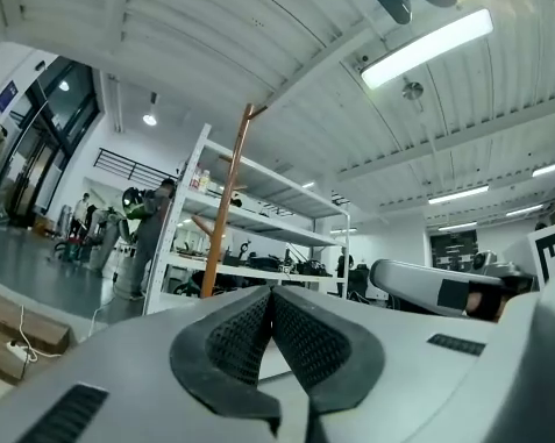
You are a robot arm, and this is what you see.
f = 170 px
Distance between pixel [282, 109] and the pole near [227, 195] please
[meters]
About 1.87 m
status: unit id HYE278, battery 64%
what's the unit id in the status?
the unit id is HYE278.
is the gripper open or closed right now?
it looks closed, with the finger tips touching.
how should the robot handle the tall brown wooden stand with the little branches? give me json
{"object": "tall brown wooden stand", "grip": "around the main upright, not the small branches", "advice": "move it slowly and keep it upright so it doesn't tip or hit the shelves"}
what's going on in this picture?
a gripper with dark textured fingers is in a big bright workshop-like room, with a brown wooden stand, white metal shelves and some people in the background.
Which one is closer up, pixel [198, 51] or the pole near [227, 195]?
The pole near [227, 195]
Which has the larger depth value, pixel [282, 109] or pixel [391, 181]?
Pixel [391, 181]
